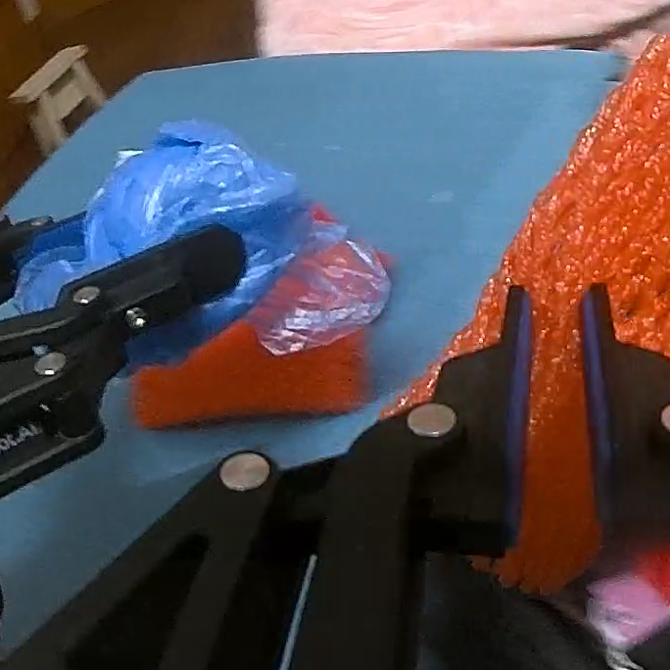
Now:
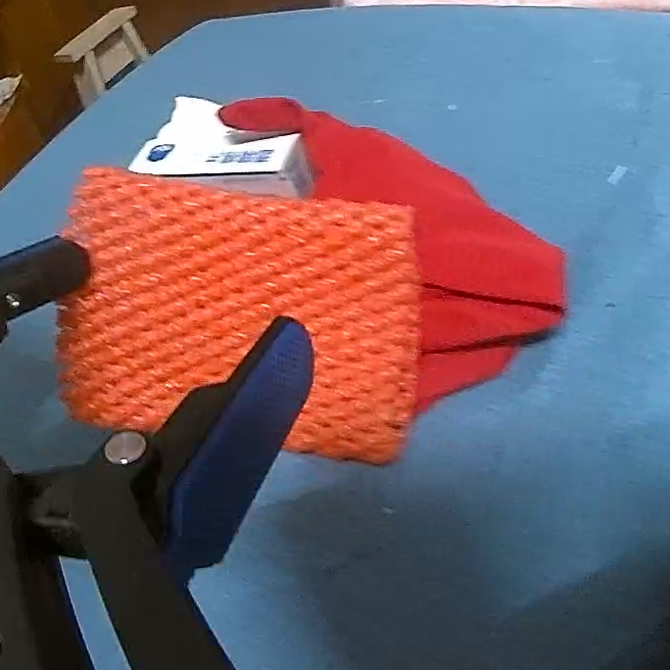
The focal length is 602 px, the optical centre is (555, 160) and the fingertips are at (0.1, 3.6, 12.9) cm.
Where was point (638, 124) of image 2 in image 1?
[471, 156]
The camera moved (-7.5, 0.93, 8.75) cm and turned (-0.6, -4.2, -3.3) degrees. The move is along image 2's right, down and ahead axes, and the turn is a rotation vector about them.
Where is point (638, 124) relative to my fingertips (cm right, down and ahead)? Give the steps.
Match in image 1: (471, 156)
Lens distortion: small
Without the rotation = (471, 156) rotated by (0.6, 4.2, 3.3) degrees = (516, 146)
Disparity in x = 516 − 638 = -122 px
Pixels from centre = 516 − 555 = -39 px
Depth = (focal length × move right − pixels from centre × move ahead) / disparity = (602 × (-7.5) − (-39) × 8.75) / (-122) = (-4515 − (-341.25)) / (-122) = -4173.75 / (-122) = 34.2 cm
Right of the camera = (x − centre x) × depth / focal length = (638 − 555) × 34.2 / 602 = 4.7 cm
Down from the camera = (y − centre y) × depth / focal length = (124 − 160) × 34.2 / 602 = -2.0 cm
Offset = (right, down, depth) − fingertips = (4.7, -2.0, 34.2) − (0.1, 3.6, 12.9) = (4.6, -5.6, 21.3) cm
Is that point where the fingertips would close? no
